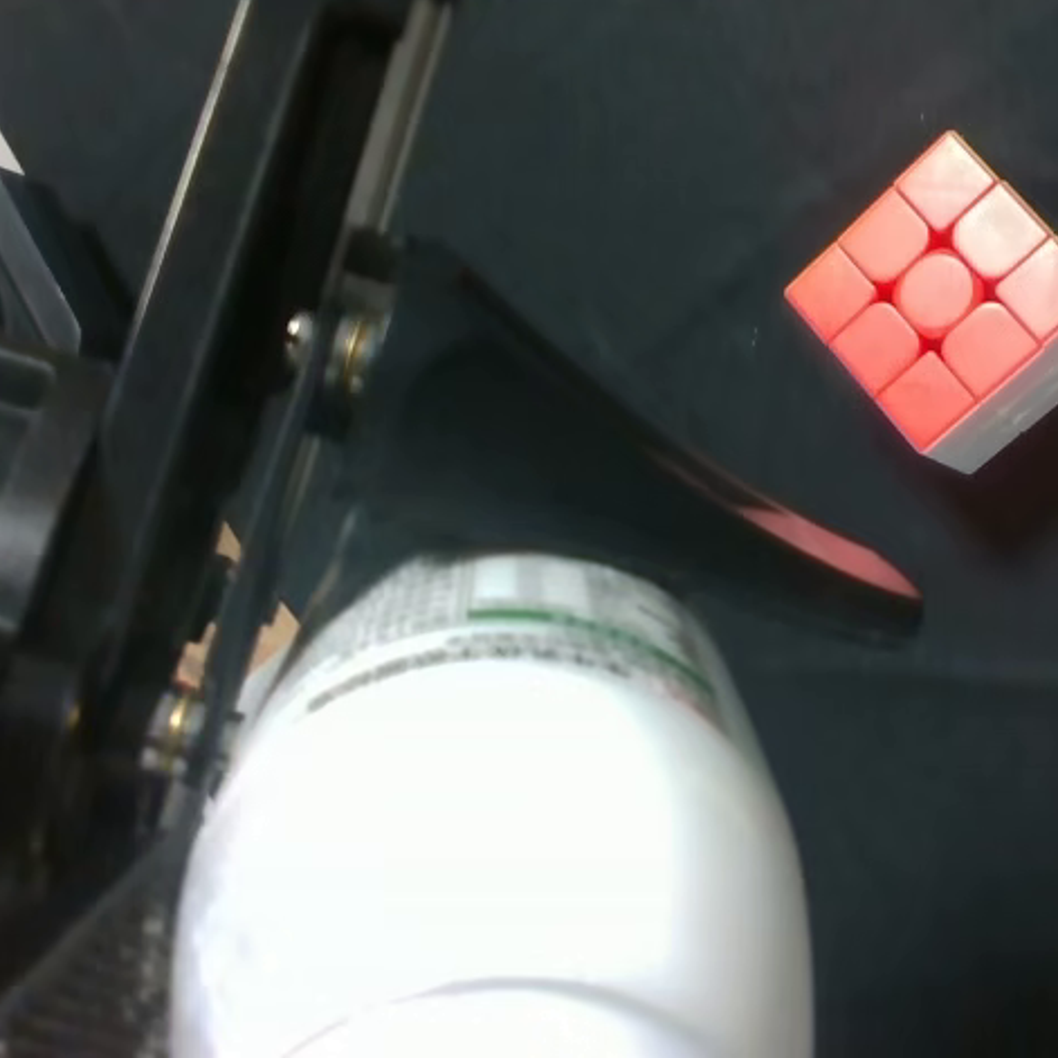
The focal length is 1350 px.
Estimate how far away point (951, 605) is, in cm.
38.0
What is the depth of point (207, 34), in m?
0.502
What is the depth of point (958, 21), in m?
0.387
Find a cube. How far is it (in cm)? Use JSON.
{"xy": [949, 299], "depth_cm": 32.5}
